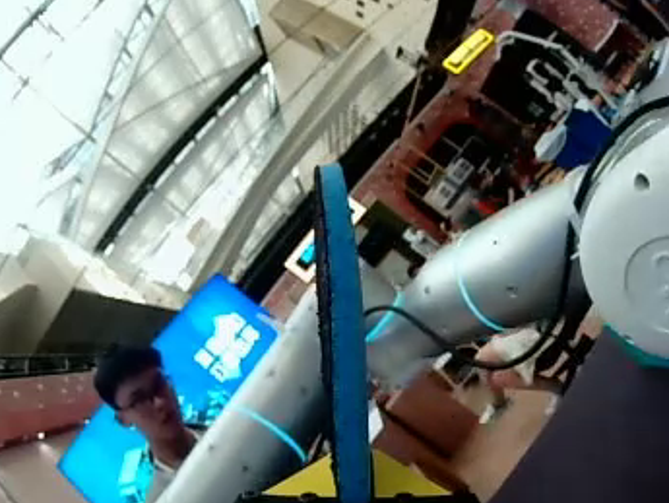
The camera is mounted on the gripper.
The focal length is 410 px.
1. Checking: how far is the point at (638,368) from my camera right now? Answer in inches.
approximately 24.3 inches
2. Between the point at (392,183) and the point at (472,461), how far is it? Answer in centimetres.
approximately 550.0 centimetres
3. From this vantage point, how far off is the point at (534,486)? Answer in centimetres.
approximately 66.7 centimetres
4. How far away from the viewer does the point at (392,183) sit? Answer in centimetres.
approximately 725.8 centimetres
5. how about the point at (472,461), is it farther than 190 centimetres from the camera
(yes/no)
yes
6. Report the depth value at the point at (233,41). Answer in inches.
approximately 217.6 inches
